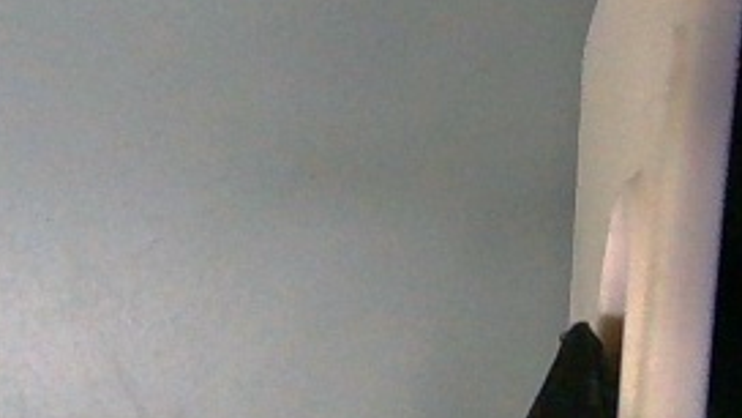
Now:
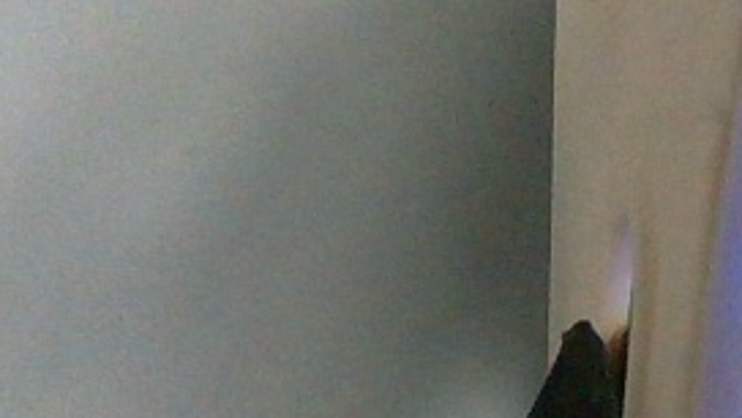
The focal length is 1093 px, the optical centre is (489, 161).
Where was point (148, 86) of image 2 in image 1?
[131, 151]
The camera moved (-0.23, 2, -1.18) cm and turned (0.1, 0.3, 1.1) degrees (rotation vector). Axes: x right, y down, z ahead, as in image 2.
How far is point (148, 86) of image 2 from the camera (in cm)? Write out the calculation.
In image 1: (131, 151)
Lens distortion: small
With the camera's turn undone = (131, 151) rotated by (-0.1, -0.3, -1.1) degrees = (125, 160)
Parallax in y = 160 − 86 = 74 px
Pixels from centre = 160 − 161 = -1 px
Depth = (focal length × move down − pixels from centre × move ahead) ÷ parallax = (1093 × 2 − (-1) × (-1.18)) ÷ 74 = (2186 − 1.18) ÷ 74 = 2184.82 ÷ 74 = 29.5 cm
